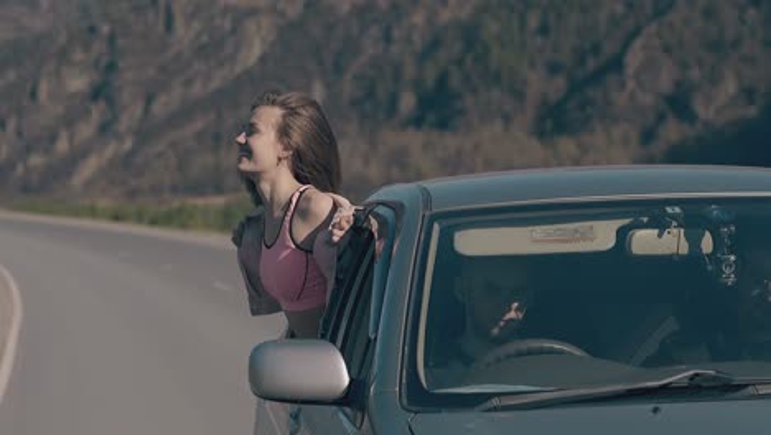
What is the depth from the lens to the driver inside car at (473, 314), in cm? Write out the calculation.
Edges: (463, 256), (463, 377)
Physical size across the view ≈ 32.5 cm
Size in pixels = 377 − 256 = 121 px
Focal length ≈ 1770 px
Depth = focal length × physical size ÷ size in pixels = 1770 × 32.5 ÷ 121 = 475.4 cm
